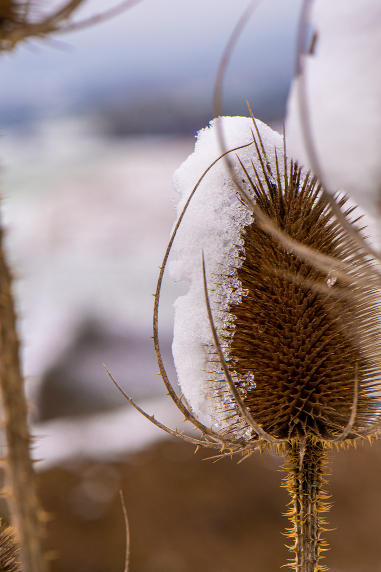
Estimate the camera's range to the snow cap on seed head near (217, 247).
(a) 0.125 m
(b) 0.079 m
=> (a) 0.125 m
